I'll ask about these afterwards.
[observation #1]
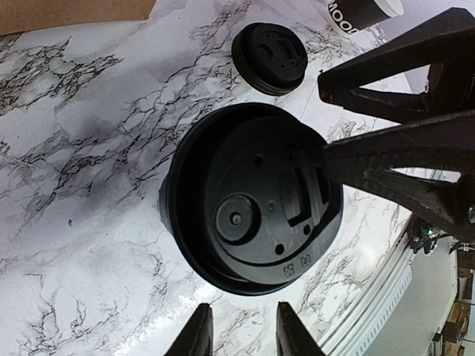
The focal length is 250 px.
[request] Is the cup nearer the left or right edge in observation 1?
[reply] right
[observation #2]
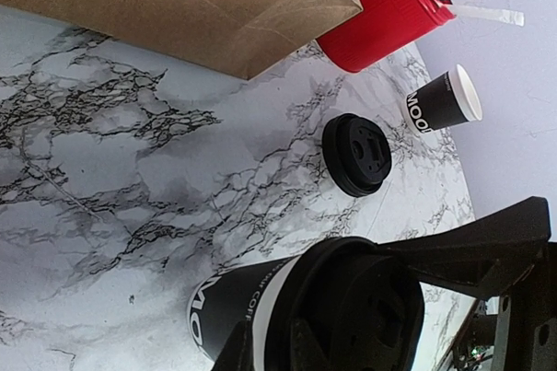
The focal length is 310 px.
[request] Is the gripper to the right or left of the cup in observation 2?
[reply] left
